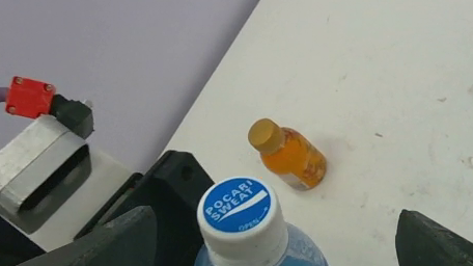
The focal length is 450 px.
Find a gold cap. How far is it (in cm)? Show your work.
Position in the image: (263, 134)
Edge pixels: (253, 124), (277, 148)
Span in pixels = √((277 − 253)² + (148 − 124)²) = 34 px
Actual span ≈ 4.4 cm
Distance = focal length × actual span / span in pixels = 450 × 4.4 / 34 = 58.2 cm
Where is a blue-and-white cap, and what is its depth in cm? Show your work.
Position in the image: (243, 224)
Edge pixels: (204, 239), (282, 216)
Span in pixels = √((282 − 204)² + (239 − 216)²) = 81 px
Actual span ≈ 2.8 cm
Distance = focal length × actual span / span in pixels = 450 × 2.8 / 81 = 15.6 cm
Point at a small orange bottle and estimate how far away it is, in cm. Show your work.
Position in the image: (295, 160)
Edge pixels: (273, 171), (301, 134)
Span in pixels = √((301 − 273)² + (171 − 134)²) = 46 px
Actual span ≈ 6.0 cm
Distance = focal length × actual span / span in pixels = 450 × 6.0 / 46 = 58.7 cm
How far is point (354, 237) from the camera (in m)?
0.56
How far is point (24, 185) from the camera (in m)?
0.19
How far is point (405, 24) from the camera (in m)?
0.67
